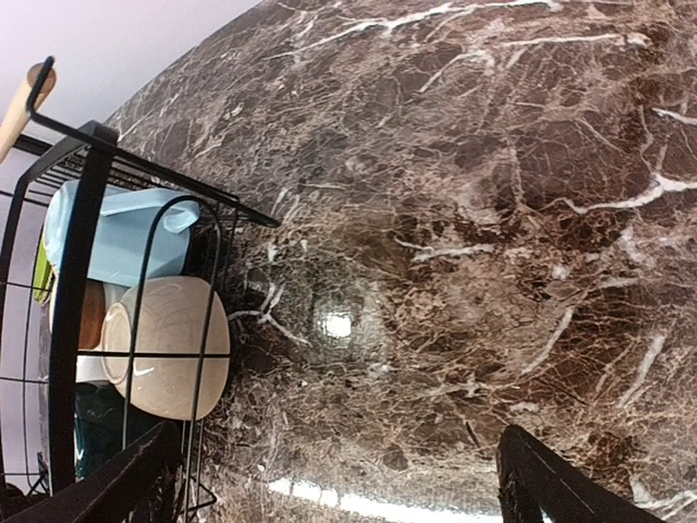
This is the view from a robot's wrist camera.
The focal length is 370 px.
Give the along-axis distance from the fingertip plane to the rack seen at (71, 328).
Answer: Close to 50 millimeters.
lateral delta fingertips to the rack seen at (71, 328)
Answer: Around 123 millimeters left.
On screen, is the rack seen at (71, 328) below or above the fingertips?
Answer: The rack seen at (71, 328) appears above the fingertips in the picture.
